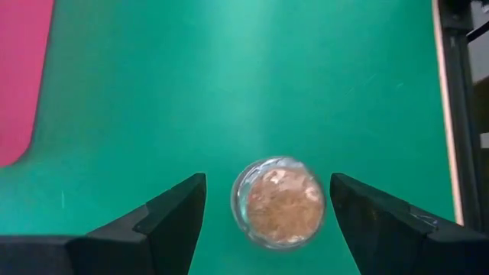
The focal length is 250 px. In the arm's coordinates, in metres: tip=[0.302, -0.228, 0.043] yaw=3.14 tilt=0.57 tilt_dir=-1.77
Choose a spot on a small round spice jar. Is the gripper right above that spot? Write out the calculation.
Small round spice jar: at (279, 202)
Spot straight below the gripper: (269, 183)
Gap right in the picture ≈ 0.001 m
Gap up in the picture ≈ -0.008 m
Picture right, in the arm's axes = (cos(yaw), sin(yaw)) = (cos(3.14), sin(3.14)) = (-1.000, 0.002)
Picture up, in the arm's axes = (-sin(yaw), cos(yaw)) = (-0.002, -1.000)
Move = gap right · picture right + gap up · picture up = 0.001 · (-1.000, 0.002) + (-0.008) · (-0.002, -1.000) = (-0.001, 0.008) m
Target = tip + move = (0.302, -0.228) + (-0.001, 0.008) = (0.301, -0.220) m
Distance to move = √((-0.001)² + 0.008²) = 0.008 m
Lined up (within 0.02 m)? 0.008 < 0.02, so yes
